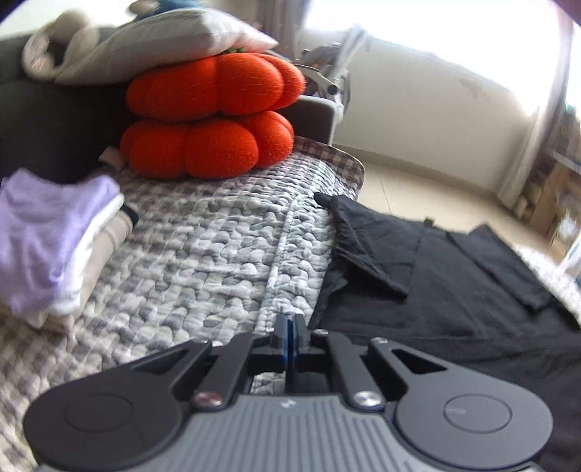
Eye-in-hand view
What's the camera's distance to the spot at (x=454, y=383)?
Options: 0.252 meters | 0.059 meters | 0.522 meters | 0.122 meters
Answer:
0.059 meters
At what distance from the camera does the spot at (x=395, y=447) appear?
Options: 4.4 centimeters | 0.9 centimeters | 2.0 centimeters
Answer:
4.4 centimeters
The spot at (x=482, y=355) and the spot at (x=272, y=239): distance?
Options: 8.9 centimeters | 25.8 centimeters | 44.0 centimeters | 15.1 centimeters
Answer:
25.8 centimeters
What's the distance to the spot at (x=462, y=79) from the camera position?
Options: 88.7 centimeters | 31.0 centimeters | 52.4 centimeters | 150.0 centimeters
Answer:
150.0 centimeters
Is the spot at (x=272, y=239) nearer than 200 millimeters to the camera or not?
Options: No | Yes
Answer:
No
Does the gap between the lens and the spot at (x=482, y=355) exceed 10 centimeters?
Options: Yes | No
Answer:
Yes
